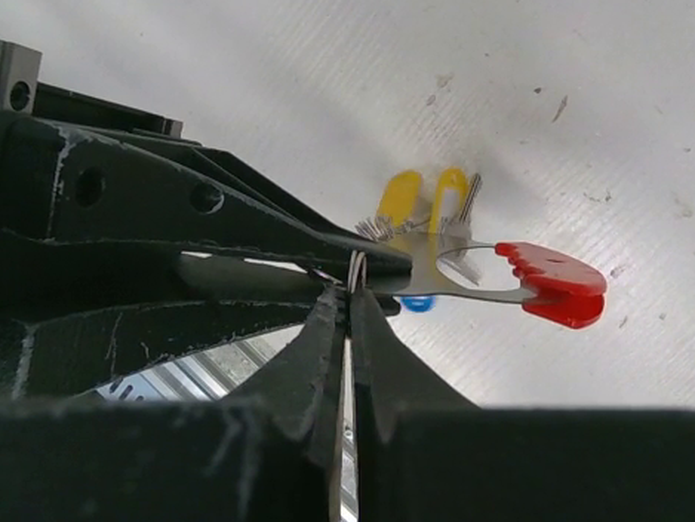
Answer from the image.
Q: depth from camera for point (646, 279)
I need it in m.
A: 0.323m from the camera.
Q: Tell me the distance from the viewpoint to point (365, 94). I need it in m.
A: Estimated at 0.344m.
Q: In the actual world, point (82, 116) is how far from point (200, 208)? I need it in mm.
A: They're about 46mm apart.
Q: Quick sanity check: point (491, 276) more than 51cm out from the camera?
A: No.
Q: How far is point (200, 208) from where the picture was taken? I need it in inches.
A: It's 5.6in away.
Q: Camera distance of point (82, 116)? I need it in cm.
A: 15.5cm.
